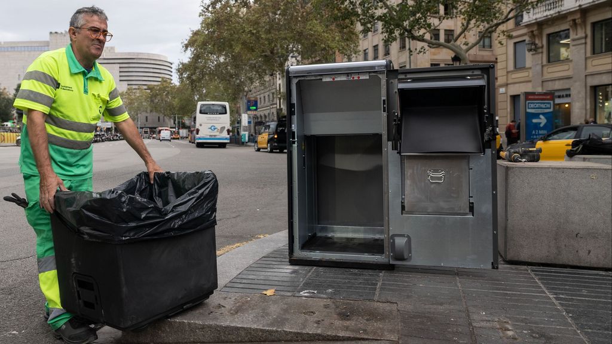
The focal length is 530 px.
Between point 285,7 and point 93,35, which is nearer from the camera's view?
point 93,35

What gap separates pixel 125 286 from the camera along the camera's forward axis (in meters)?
2.87

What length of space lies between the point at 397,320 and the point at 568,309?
4.11 ft

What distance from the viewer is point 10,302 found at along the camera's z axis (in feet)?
13.0

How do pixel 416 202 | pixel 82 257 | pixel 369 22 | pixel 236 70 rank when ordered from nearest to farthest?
1. pixel 82 257
2. pixel 416 202
3. pixel 369 22
4. pixel 236 70

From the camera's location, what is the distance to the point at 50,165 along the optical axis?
299 cm

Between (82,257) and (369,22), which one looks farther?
(369,22)

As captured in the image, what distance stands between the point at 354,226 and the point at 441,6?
46.7 m

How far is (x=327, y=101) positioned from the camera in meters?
4.95

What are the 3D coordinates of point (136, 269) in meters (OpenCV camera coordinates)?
(-0.93, 0.54, 2.91)

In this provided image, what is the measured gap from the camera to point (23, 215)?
7.95 metres

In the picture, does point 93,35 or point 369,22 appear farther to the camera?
point 369,22

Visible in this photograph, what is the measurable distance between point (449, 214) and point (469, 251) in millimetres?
330

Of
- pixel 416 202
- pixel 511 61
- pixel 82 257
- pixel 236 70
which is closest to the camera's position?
pixel 82 257

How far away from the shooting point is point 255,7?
111ft

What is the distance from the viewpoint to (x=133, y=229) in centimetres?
285

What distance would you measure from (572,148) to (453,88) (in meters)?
4.93

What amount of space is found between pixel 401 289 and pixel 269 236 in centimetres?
236

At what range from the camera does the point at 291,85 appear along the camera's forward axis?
15.0ft

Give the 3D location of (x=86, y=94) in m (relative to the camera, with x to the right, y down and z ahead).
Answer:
(-1.35, -0.48, 3.27)

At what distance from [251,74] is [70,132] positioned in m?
50.9

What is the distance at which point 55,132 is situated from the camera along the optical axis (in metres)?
3.16

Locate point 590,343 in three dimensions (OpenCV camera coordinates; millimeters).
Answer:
(1621, 977, 3031)
